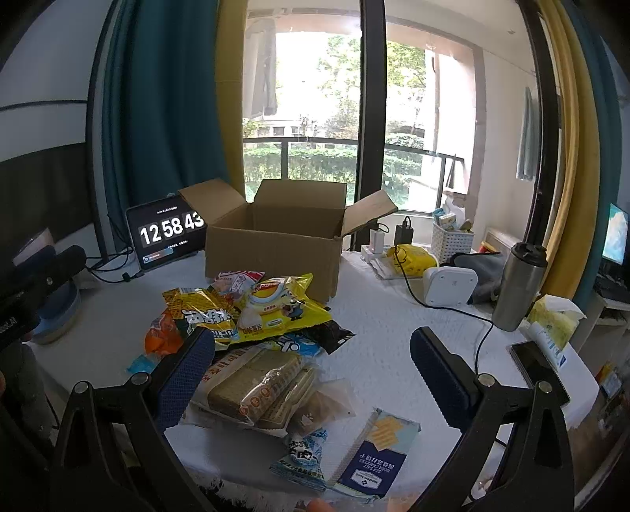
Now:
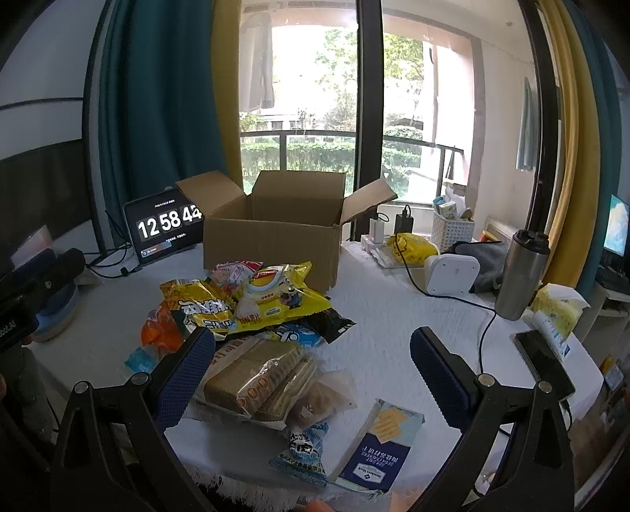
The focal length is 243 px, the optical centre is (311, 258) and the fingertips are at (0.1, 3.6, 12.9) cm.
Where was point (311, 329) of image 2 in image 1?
[312, 339]
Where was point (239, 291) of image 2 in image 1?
[241, 301]
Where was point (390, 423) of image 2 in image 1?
[387, 431]
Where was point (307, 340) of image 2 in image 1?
[308, 351]
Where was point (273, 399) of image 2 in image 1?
[274, 407]
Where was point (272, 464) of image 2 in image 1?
[273, 469]
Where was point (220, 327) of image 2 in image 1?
[223, 336]
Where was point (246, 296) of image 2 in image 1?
[248, 307]
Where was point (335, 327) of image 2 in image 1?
[335, 338]
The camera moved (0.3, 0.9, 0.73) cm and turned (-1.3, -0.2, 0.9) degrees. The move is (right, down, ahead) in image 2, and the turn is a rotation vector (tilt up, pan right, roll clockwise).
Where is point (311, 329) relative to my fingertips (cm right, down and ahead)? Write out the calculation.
In image 1: (312, 339)
Lens distortion: small
With the camera's turn undone = (312, 339) rotated by (1.3, 0.2, -0.9) degrees = (314, 333)
Shift in y = 333 − 329 = 4 px, too small to triangulate
Estimated depth ≈ 31.4 cm
Right of the camera ≈ 0.1 cm
Down from the camera ≈ 9.4 cm
Offset = (right, down, depth) − fingertips = (0.1, 9.4, 31.4) − (0.1, 3.6, 12.9) = (0.0, 5.8, 18.5) cm
Between the fingers? no
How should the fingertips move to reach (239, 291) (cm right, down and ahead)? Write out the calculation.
In image 1: (241, 301)
Lens distortion: small
With the camera's turn undone = (241, 301) rotated by (1.3, 0.2, -0.9) degrees = (243, 296)
Shift in y = 296 − 291 = 5 px, too small to triangulate
Estimated depth ≈ 32.4 cm
Right of the camera ≈ -10.0 cm
Down from the camera ≈ 4.6 cm
Offset = (right, down, depth) − fingertips = (-10.0, 4.6, 32.4) − (0.1, 3.6, 12.9) = (-10.1, 1.0, 19.5) cm
Between the fingers? no
